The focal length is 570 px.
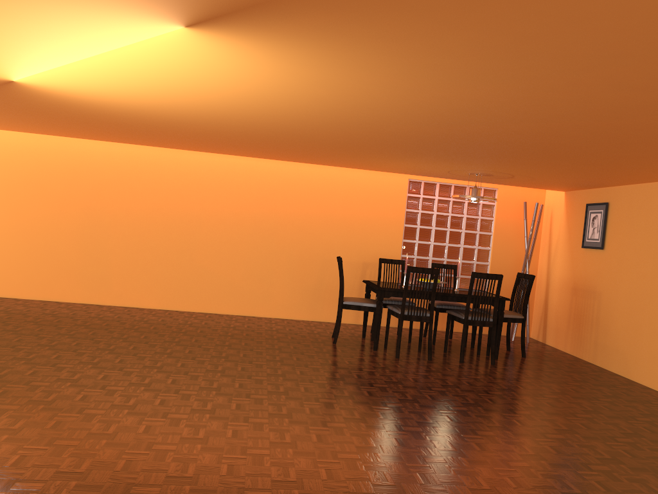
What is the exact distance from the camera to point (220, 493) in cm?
218

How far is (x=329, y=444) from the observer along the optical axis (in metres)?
2.79

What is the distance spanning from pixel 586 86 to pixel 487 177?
340 cm

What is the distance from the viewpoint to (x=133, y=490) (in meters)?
2.14

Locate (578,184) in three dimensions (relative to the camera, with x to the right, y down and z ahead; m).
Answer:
(2.44, -0.61, 5.57)

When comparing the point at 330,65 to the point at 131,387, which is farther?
the point at 131,387

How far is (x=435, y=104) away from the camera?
284 centimetres

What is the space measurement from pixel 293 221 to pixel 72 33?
424 centimetres

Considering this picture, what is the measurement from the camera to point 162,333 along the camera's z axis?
5007 mm

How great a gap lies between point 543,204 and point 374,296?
7.50 ft

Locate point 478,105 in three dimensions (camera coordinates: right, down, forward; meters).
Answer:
(0.73, -0.69, 2.79)

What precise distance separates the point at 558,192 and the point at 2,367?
18.5 ft

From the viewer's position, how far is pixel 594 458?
9.62ft

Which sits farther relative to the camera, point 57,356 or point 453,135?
point 57,356

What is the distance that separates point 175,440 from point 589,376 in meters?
3.73

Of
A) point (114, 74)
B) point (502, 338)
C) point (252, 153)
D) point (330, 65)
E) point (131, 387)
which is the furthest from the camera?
point (502, 338)

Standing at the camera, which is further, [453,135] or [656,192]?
[656,192]

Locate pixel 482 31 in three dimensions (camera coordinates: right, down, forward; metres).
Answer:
(0.49, -0.68, 1.81)

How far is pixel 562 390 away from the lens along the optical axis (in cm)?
434

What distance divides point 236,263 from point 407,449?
3.88 meters

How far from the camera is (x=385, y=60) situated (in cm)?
220

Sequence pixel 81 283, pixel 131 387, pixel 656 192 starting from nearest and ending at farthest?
1. pixel 131 387
2. pixel 656 192
3. pixel 81 283

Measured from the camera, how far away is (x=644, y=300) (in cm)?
486
